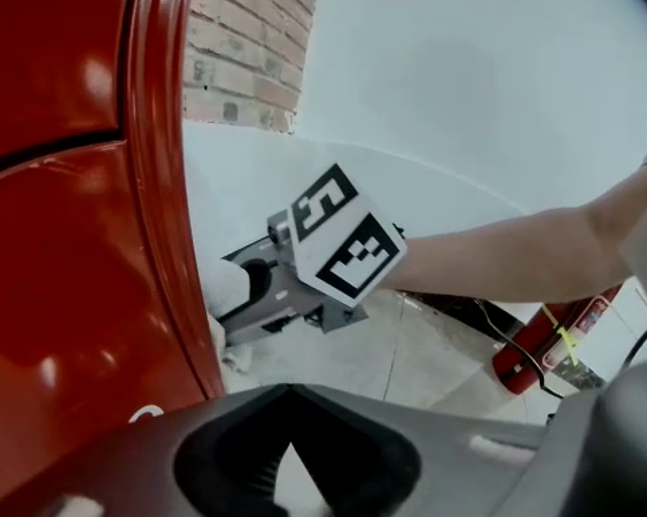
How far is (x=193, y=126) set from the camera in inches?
10.09

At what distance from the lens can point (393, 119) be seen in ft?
1.54

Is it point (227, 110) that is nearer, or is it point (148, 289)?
point (148, 289)

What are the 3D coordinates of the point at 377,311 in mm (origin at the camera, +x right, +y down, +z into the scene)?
(135, 129, 493)

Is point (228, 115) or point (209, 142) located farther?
point (228, 115)

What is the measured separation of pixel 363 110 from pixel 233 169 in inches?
14.58

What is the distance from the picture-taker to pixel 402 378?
0.34 metres

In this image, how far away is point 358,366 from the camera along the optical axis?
34.0 centimetres

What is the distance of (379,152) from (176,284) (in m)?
0.55

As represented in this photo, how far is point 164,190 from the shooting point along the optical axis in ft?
0.21

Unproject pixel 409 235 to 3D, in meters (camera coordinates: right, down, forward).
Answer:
(0.229, -0.065, 0.539)

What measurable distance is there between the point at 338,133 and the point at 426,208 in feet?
0.98

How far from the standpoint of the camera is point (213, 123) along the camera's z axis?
0.29 m

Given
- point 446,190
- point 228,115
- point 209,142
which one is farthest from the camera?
point 446,190

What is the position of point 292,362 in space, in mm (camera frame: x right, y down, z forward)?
(-49, 176, 312)

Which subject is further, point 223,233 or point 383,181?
point 383,181

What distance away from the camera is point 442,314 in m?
0.56

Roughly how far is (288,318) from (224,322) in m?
0.06

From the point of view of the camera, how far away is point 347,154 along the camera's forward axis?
52.5cm

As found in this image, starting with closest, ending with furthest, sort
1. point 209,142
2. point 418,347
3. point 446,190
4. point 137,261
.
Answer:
point 137,261 → point 209,142 → point 418,347 → point 446,190

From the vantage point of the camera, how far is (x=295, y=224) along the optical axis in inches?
5.76

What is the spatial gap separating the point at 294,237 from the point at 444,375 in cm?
44.3

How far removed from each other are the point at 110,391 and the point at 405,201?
597mm
